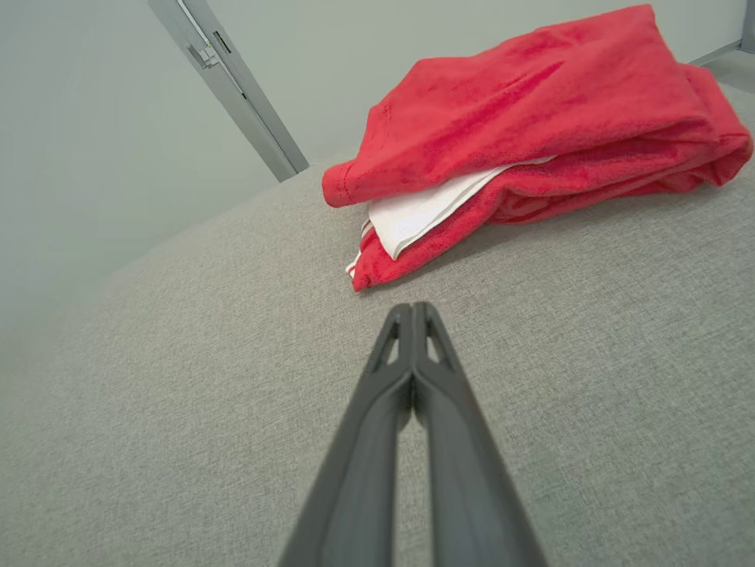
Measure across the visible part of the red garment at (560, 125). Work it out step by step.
True size ≈ 21.6 cm
Opposite edges: (323, 195), (715, 80)
Size in pixels = √((715 − 323)² + (195 − 80)²) = 409 px
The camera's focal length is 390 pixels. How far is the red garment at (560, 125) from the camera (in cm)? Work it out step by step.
Depth = focal length × true size / size in pixels = 390 × 21.6 / 409 = 20.6 cm
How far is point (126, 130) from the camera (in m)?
0.627
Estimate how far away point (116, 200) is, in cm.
69.6
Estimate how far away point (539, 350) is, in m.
0.177
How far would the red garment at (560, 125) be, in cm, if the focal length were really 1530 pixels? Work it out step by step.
Depth = focal length × true size / size in pixels = 1530 × 21.6 / 409 = 80.8 cm
